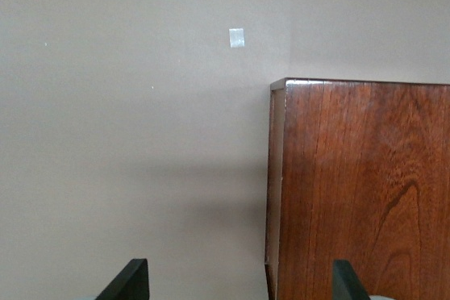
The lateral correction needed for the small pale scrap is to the left.
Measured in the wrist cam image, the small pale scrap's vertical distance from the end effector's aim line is 21.4cm up.
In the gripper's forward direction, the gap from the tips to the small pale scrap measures 39.1cm.
